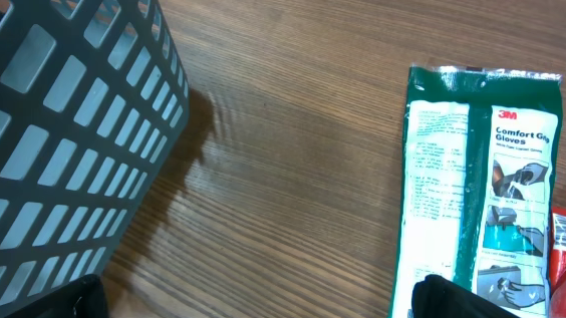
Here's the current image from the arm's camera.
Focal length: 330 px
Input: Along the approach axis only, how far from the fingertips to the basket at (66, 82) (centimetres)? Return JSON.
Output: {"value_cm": 8.5}
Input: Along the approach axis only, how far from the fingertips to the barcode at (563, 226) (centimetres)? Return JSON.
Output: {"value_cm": 16.5}
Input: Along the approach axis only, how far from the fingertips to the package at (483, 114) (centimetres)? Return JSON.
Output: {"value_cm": 22.7}
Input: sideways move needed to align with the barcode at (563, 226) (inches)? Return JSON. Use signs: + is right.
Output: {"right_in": 10.3}
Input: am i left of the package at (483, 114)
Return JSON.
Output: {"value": true}
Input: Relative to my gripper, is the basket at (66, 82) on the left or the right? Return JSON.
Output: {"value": "left"}
